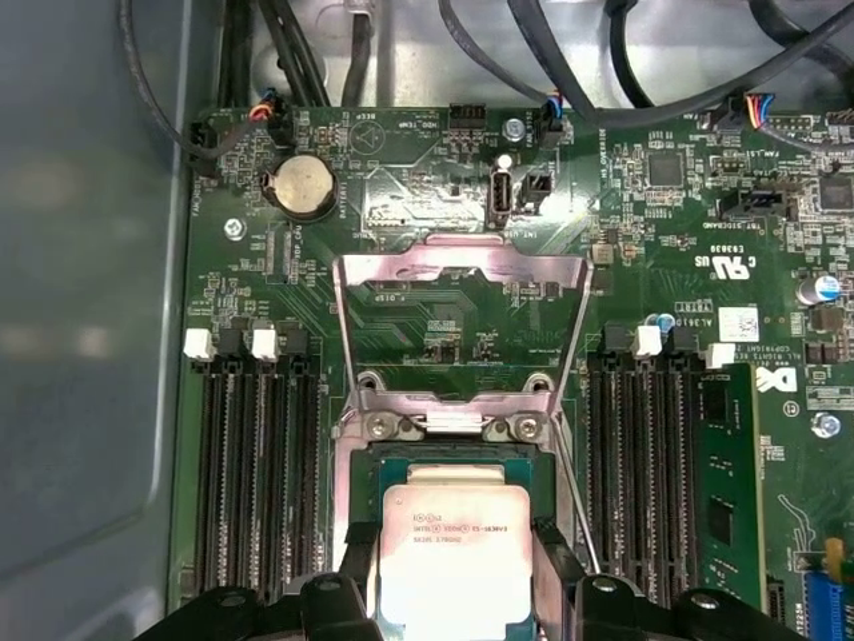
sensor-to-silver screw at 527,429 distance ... 16.6 cm.
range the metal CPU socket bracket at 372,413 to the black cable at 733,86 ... 15.8 cm.
